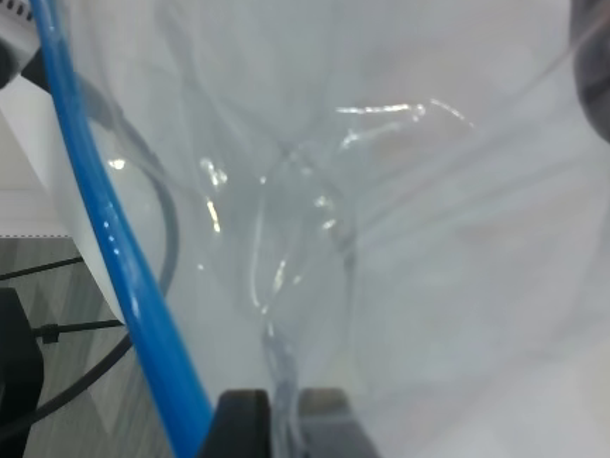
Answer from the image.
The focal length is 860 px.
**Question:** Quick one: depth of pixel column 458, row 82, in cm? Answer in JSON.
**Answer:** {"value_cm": 30.3}

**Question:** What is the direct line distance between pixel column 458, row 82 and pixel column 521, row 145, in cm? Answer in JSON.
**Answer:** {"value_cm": 3.4}

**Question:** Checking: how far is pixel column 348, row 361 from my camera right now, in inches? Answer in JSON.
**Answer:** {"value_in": 12.9}

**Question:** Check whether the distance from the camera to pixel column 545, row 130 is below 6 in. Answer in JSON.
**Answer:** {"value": false}

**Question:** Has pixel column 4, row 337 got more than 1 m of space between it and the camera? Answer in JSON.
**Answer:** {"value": false}

